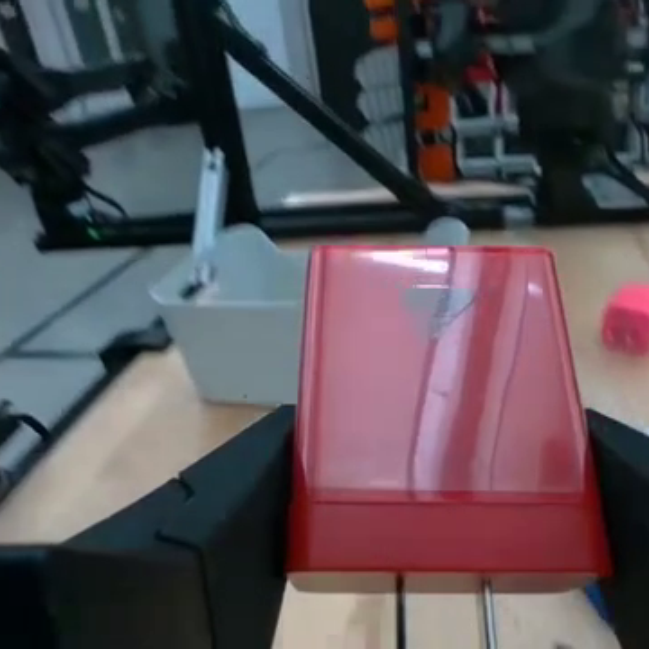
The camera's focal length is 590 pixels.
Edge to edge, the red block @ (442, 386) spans 4.5 cm.
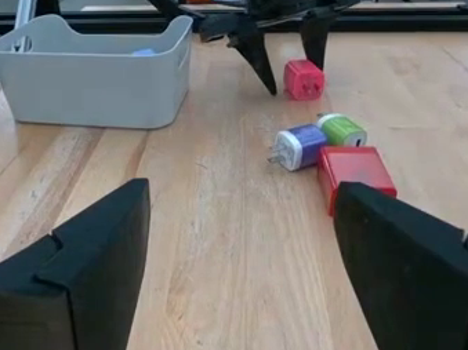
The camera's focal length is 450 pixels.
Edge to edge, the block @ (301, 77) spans 4.6 cm.
